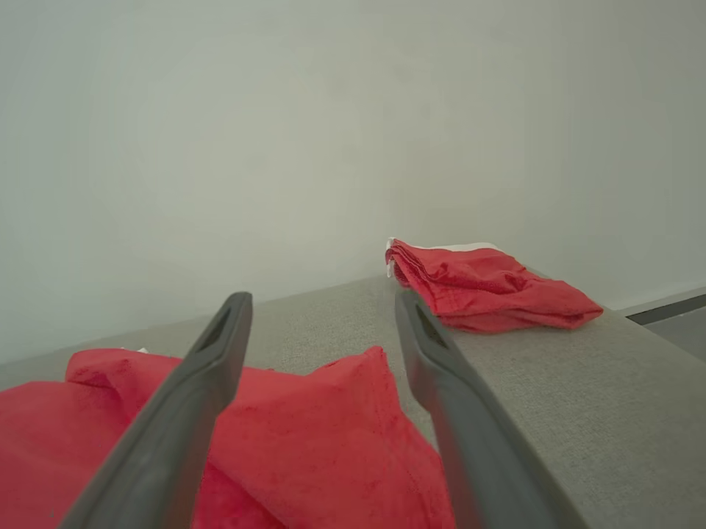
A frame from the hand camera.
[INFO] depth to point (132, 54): 49 centimetres
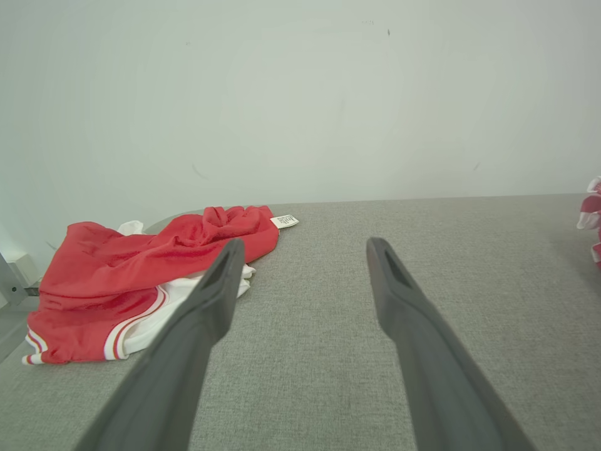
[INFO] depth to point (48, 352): 25 centimetres
